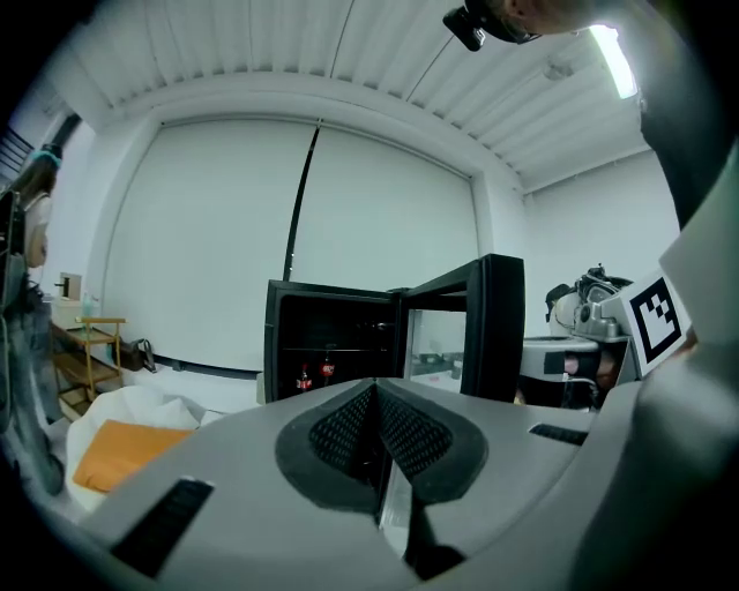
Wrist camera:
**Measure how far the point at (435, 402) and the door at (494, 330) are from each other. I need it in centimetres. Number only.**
9

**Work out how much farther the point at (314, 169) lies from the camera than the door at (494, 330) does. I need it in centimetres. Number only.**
104

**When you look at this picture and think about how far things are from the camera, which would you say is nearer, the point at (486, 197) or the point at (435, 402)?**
point at (435, 402)

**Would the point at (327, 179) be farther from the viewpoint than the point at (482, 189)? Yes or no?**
no

